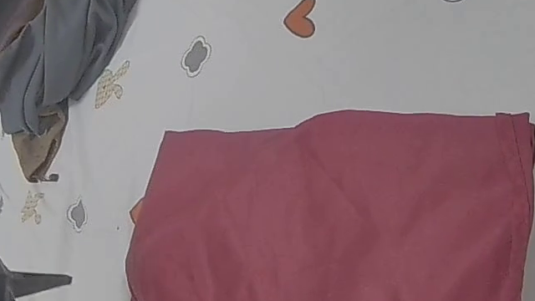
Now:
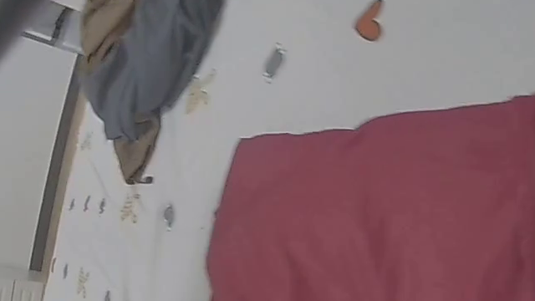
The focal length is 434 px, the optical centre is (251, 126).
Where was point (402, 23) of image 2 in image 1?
[335, 21]
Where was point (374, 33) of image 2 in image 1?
[306, 29]
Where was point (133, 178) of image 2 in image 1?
[35, 175]
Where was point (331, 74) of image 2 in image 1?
[258, 70]
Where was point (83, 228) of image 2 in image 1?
out of view
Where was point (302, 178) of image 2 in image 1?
[237, 176]
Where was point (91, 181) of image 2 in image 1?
out of view
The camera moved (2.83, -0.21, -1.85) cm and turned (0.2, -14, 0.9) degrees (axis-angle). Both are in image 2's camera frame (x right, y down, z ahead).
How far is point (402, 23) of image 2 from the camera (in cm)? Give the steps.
In image 1: (335, 21)
Lens distortion: too large to triangulate
Estimated depth ≈ 36.1 cm
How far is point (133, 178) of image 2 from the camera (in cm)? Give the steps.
In image 1: (35, 175)
Lens distortion: too large to triangulate
Estimated depth ≈ 75.6 cm
